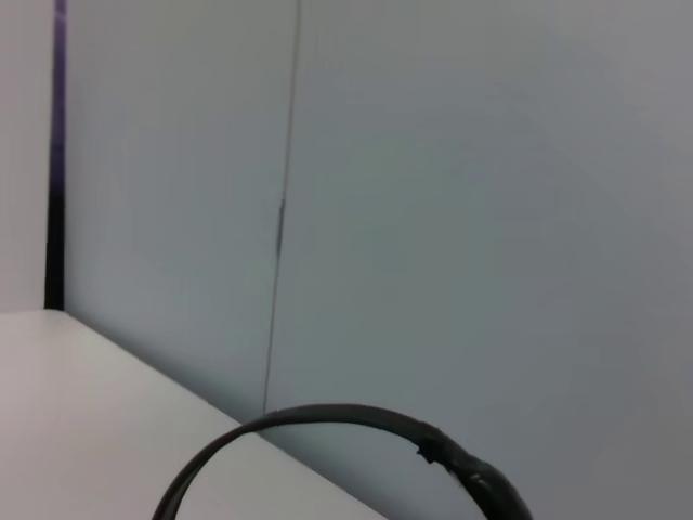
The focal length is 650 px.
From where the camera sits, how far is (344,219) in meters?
0.509

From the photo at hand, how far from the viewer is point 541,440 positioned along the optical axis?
0.407 metres

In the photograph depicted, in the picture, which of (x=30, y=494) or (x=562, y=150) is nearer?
(x=562, y=150)

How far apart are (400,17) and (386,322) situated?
216mm

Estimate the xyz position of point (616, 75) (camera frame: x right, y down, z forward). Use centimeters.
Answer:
(14.2, -10.0, 35.6)

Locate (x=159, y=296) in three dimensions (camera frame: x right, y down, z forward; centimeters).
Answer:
(-20.7, 3.7, 70.4)

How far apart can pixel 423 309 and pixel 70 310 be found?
0.570 metres

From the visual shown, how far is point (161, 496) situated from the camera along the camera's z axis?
0.472 m

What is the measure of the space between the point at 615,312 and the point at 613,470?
0.299 ft

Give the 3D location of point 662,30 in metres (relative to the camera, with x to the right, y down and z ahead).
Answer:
(0.158, -0.118, 0.339)

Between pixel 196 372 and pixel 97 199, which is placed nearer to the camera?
pixel 196 372

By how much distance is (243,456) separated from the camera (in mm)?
540

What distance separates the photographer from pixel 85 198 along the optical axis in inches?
31.26

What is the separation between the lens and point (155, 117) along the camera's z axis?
674 mm

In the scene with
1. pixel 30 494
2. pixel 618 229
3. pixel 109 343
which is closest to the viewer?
pixel 618 229

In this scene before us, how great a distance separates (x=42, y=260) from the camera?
825 millimetres

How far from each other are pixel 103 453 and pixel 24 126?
435 millimetres

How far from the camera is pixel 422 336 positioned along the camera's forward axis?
0.466 m

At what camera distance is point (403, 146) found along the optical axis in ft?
1.517

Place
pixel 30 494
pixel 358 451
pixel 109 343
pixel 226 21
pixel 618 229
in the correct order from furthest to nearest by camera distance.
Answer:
pixel 109 343
pixel 226 21
pixel 358 451
pixel 30 494
pixel 618 229

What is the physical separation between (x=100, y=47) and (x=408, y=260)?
47.8 centimetres

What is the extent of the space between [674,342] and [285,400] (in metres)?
0.336

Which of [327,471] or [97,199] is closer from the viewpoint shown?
[327,471]
